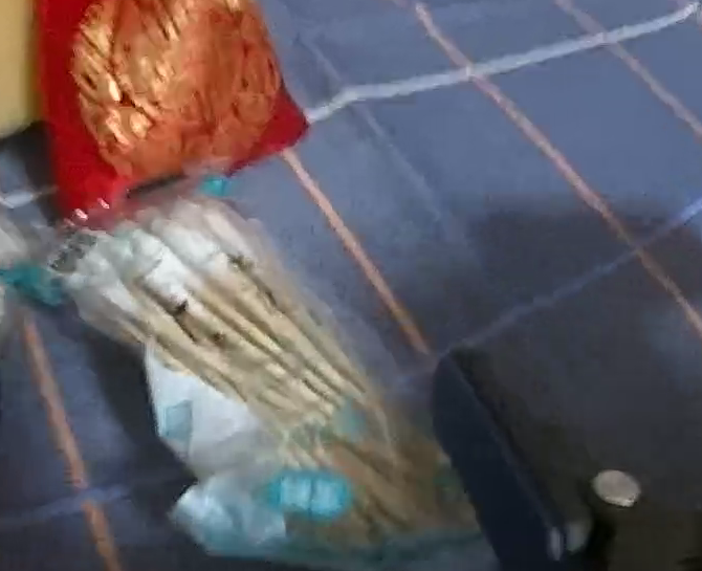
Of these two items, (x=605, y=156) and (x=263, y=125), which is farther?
(x=605, y=156)

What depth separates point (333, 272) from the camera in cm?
17.5

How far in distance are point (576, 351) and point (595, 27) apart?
181mm

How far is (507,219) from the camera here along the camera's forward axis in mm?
197

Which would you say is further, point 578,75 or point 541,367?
point 578,75

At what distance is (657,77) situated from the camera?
262mm

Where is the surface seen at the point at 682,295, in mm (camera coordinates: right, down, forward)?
(111, 7, 193)

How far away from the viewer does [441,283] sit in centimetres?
18.0

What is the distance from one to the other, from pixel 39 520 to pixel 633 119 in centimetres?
24.8

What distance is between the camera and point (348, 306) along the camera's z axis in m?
0.170

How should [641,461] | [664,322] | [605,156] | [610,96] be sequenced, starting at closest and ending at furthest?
[641,461] < [664,322] < [605,156] < [610,96]

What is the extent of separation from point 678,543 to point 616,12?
0.293 metres

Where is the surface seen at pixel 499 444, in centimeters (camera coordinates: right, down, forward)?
(2.1, 2.2, 8.7)

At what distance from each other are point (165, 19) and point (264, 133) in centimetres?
4.7

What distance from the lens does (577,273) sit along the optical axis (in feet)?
0.625

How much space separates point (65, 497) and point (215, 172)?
0.092 meters

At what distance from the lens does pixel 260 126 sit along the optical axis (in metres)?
0.174

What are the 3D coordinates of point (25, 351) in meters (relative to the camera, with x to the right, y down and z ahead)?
(-0.079, 0.018, 0.143)

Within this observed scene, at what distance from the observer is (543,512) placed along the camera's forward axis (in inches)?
2.96

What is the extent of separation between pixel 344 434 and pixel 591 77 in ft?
0.670

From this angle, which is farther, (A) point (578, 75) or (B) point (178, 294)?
(A) point (578, 75)

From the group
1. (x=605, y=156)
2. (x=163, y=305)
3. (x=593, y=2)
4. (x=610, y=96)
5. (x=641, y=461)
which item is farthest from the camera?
(x=593, y=2)

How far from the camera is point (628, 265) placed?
0.196 metres
